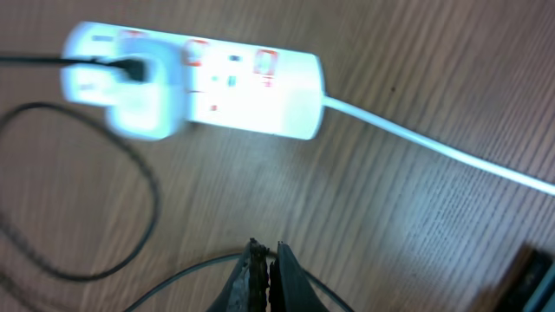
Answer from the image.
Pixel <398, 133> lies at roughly 23 centimeters from the camera.
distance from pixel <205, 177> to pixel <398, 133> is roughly 17 centimeters
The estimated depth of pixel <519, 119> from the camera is 22 centimeters.
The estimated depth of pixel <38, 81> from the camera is 26 centimeters.
